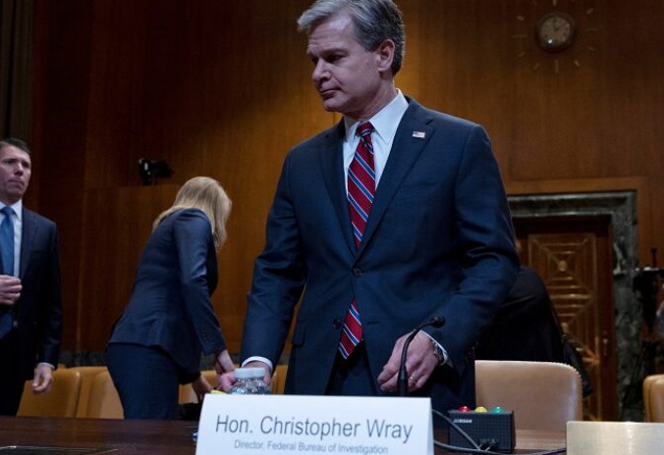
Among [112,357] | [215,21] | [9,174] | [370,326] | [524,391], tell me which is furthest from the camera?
[215,21]

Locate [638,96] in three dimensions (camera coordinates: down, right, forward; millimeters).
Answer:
(-1125, 2634, 7775)

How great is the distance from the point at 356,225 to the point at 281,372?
2.92m

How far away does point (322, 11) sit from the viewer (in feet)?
6.49

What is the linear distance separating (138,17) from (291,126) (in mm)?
2037

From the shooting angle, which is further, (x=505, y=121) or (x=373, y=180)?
(x=505, y=121)

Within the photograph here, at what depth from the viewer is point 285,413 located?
0.96 m

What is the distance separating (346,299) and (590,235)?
6.48m

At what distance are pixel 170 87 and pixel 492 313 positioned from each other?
299 inches

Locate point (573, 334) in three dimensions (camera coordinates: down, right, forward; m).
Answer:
(0.93, 2.09, 7.86)

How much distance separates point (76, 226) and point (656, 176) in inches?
199

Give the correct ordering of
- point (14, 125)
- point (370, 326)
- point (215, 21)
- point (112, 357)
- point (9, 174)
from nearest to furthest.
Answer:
point (370, 326) < point (112, 357) < point (9, 174) < point (14, 125) < point (215, 21)

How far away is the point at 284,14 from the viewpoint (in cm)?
883

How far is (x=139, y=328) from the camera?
128 inches

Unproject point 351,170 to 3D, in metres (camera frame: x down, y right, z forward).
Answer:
(-0.13, 0.04, 2.01)

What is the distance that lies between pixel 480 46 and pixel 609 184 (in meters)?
1.71

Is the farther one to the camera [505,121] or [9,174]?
[505,121]

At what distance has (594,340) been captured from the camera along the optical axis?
781cm

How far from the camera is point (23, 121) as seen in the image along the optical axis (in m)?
7.62

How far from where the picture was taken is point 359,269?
187 cm

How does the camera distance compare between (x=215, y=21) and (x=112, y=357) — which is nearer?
(x=112, y=357)

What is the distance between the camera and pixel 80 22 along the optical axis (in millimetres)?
8299

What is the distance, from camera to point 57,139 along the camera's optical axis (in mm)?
8197
